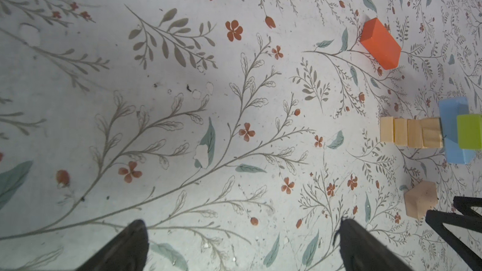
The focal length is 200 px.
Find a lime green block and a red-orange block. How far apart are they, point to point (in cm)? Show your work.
Lime green block: pixel (478, 127), depth ≈ 18.0 cm
Red-orange block: pixel (377, 39), depth ≈ 24.4 cm
Gap across the image ≈ 10.6 cm
Depth gap = 24.4 − 18.0 = 6.4 cm
Distance = √(gap across the image² + depth gap²) = √(10.6² + 6.4²) = 12.4 cm
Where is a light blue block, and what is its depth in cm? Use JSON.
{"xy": [453, 107], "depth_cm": 20.1}
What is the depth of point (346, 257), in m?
0.09
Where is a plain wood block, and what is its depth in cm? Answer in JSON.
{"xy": [387, 121], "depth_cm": 25.5}
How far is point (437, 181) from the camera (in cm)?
32.9
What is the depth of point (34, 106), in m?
0.11
